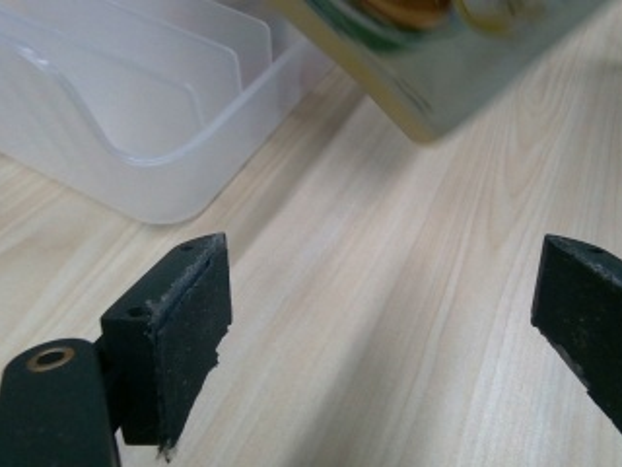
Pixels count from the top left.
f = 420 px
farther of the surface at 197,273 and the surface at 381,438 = the surface at 381,438
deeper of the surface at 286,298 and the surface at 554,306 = the surface at 286,298
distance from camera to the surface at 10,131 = 7 inches
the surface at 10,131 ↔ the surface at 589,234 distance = 11 inches
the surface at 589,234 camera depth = 8 inches
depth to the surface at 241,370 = 6 inches
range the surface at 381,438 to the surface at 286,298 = 3 inches
